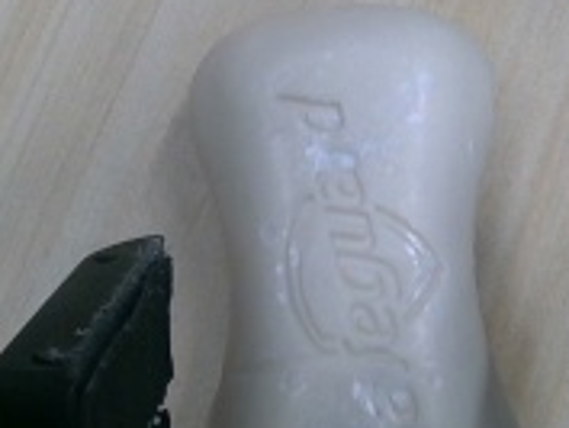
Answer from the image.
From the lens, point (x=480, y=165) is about 11.0 centimeters away.
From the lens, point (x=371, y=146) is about 10.4 centimeters away.
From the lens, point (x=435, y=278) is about 10.0 centimeters away.
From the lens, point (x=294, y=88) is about 10.6 centimeters away.
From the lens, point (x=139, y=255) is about 9.0 centimeters away.
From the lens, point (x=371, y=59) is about 10.6 centimeters away.
